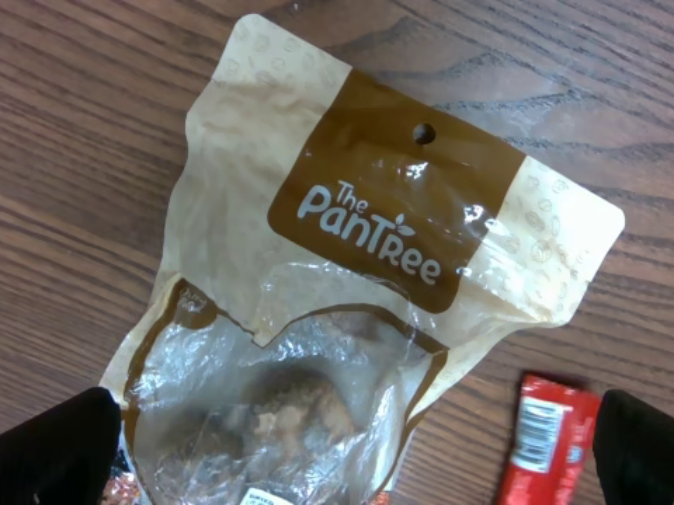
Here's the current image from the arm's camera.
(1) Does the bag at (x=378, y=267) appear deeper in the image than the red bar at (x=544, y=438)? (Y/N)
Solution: N
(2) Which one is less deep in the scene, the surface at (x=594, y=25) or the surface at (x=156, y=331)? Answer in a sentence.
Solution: The surface at (x=594, y=25) is nearer.
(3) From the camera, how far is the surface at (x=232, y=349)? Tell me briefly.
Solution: Around 18.4 cm.
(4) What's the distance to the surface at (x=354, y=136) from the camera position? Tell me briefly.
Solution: Roughly 15.7 cm from the viewpoint.
